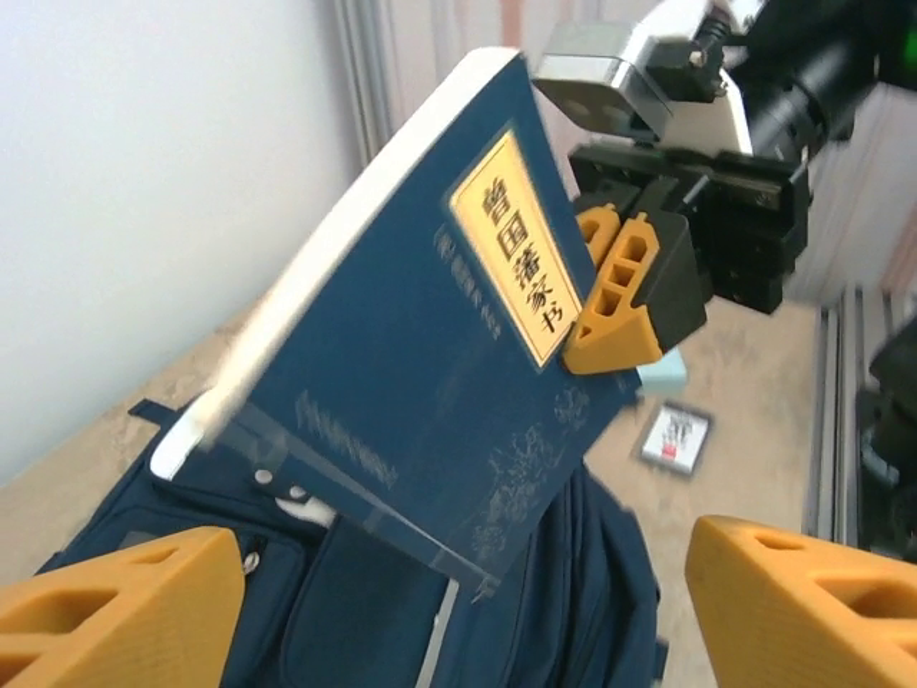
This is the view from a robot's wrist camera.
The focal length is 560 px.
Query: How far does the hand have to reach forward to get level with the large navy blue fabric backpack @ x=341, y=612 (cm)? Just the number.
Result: 17.8
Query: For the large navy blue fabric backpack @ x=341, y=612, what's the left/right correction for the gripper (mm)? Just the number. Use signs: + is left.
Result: 77
